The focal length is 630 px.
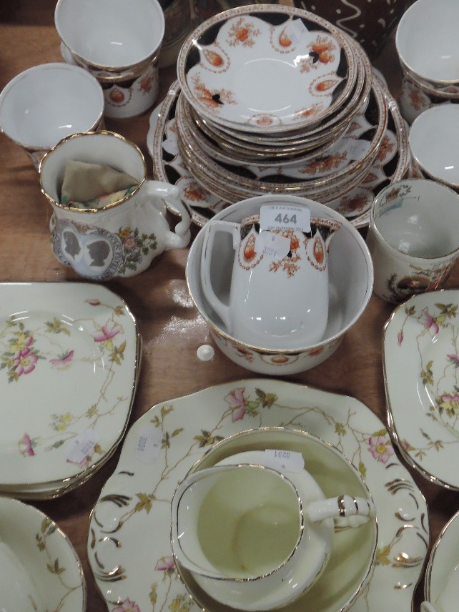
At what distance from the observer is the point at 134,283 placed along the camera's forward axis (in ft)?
2.39

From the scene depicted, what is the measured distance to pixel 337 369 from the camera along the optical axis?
2.16ft

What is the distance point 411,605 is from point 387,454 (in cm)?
13

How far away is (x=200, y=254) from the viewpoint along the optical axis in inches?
24.8

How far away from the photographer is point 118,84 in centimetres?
79

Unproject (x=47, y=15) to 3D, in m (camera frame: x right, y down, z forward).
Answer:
(-0.26, -0.42, 0.96)

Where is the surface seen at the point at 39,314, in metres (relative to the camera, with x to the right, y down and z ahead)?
(-0.20, 0.01, 0.70)

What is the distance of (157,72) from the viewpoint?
2.77 feet

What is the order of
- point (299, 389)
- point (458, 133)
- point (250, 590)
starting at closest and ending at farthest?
1. point (250, 590)
2. point (299, 389)
3. point (458, 133)

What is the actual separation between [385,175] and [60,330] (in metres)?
0.40

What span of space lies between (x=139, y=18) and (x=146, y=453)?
0.56 m

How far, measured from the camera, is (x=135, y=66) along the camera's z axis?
765 millimetres

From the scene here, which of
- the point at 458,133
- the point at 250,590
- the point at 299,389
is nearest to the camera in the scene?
the point at 250,590

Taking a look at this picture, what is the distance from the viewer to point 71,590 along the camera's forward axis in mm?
526

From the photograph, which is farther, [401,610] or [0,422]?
[0,422]

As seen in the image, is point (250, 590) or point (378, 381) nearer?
point (250, 590)

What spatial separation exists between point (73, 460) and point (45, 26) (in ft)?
2.16

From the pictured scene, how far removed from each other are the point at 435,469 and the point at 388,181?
33 centimetres

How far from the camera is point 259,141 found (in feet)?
2.13

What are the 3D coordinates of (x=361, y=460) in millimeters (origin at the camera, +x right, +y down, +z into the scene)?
(122, 143, 570)

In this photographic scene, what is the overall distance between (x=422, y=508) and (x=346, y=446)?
0.29 ft

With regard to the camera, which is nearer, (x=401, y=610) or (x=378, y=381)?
(x=401, y=610)

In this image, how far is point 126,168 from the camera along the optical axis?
70 cm
